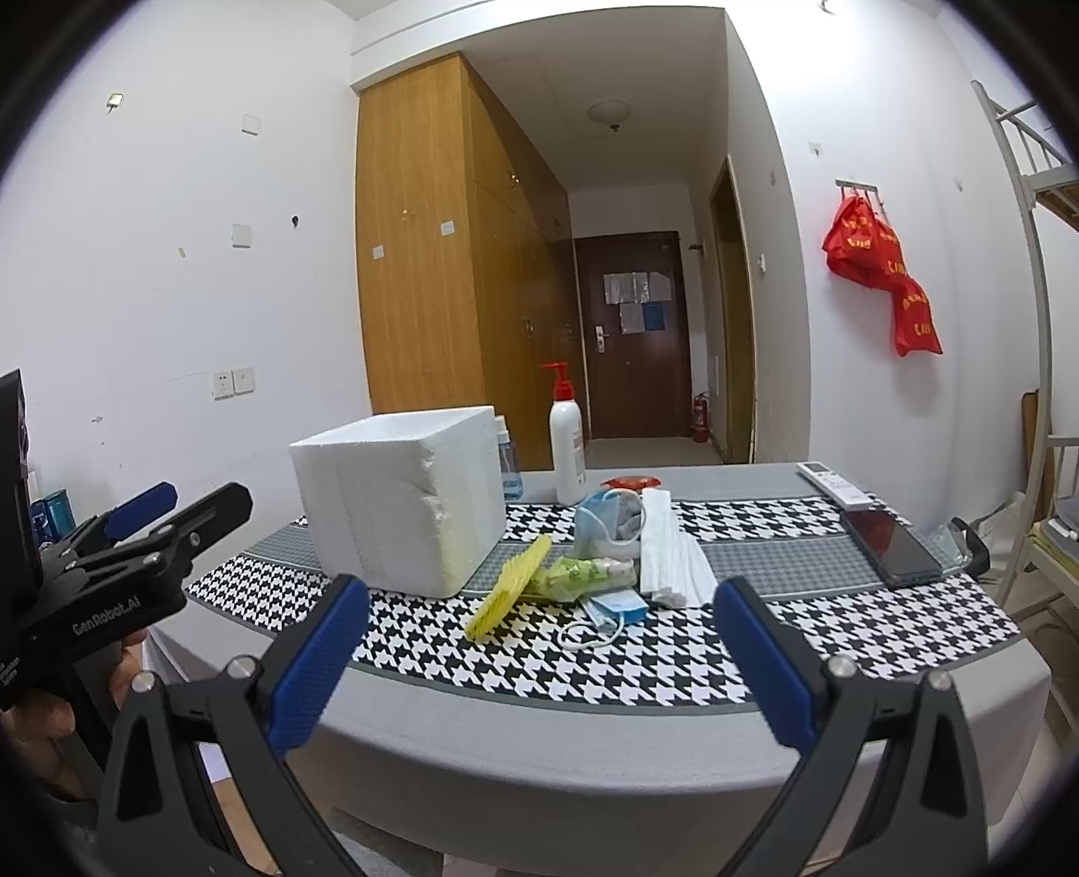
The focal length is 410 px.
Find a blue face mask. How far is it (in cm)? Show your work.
Location: (608, 519)
Edges: (607, 557), (609, 489)
Size in pixels = sqrt((609 - 607)**2 + (557 - 489)**2) = 68 px
Real size ~ 6.1 cm
Depth = focal length * real size / size in pixels = 410 * 6.1 / 68 = 36.8 cm
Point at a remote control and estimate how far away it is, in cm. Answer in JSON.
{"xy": [852, 500], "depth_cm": 43.3}
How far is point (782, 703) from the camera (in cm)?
6.4
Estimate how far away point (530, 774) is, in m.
0.19
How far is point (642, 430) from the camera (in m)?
4.08
